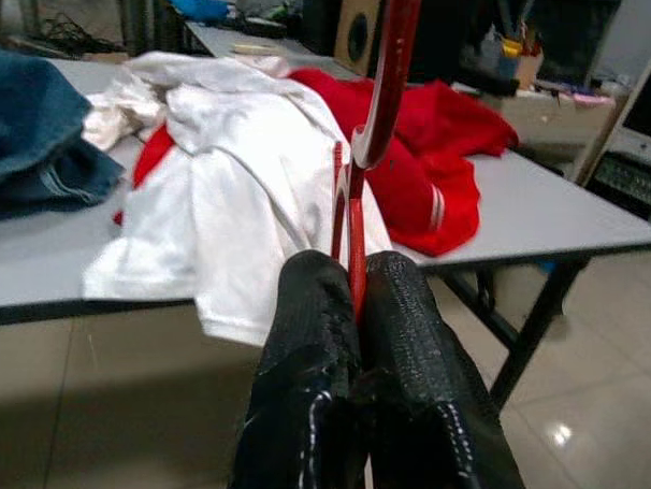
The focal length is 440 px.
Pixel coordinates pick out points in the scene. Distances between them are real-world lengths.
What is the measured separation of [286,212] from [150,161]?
181 mm

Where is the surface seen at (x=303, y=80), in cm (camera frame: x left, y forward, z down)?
(2.7, 52.3, -20.0)

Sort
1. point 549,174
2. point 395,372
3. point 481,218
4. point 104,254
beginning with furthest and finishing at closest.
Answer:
point 549,174 > point 481,218 > point 104,254 > point 395,372

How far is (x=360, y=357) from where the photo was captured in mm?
66

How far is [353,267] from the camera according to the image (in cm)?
8.4

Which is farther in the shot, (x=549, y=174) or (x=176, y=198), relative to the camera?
(x=549, y=174)

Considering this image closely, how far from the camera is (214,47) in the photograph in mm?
1109

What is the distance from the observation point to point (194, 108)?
17.80 inches

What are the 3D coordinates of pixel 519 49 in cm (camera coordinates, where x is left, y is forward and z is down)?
(-56.0, 124.4, -56.2)

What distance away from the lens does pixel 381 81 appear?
0.068 metres

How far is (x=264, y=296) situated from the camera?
282 mm

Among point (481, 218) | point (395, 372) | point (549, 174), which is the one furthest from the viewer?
point (549, 174)

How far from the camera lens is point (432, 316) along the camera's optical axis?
0.071 metres

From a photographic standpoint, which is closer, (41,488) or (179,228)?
(179,228)

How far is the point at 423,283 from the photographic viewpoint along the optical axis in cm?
8.2

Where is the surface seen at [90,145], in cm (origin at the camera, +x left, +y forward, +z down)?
(21.5, 39.0, -9.0)

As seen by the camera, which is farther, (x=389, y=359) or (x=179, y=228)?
(x=179, y=228)

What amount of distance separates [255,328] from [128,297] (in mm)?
81

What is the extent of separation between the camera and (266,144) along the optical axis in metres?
0.350

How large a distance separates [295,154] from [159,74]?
279 mm

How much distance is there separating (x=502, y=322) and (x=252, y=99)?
530 millimetres

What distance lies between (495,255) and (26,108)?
1.326ft

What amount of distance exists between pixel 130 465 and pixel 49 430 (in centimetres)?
19.1
